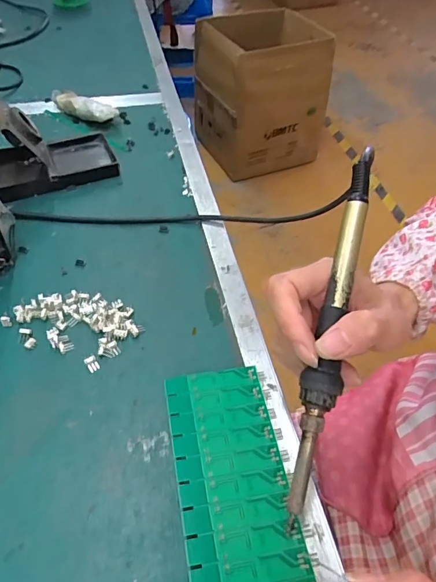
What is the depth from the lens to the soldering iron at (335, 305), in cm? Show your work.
Opposite edges: (370, 148), (289, 527)
Physical size across the view: about 21.4 cm
Apparent size = sqrt((370 - 289)^2 + (527 - 148)^2) = 388 px
Focal length: about 440 px
Depth = focal length * physical size / apparent size = 440 * 21.4 / 388 = 24.3 cm
